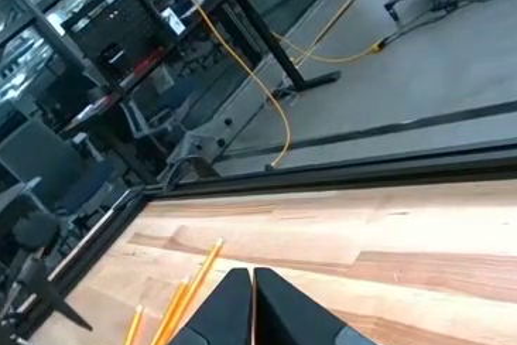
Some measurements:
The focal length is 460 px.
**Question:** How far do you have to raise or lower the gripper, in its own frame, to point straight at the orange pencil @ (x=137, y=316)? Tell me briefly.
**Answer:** The gripper should go 240 mm down.

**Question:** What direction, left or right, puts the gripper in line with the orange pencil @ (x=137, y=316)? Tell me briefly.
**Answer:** Left, no doubt.

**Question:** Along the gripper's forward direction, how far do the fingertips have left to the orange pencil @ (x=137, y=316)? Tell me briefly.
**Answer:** About 346 mm.

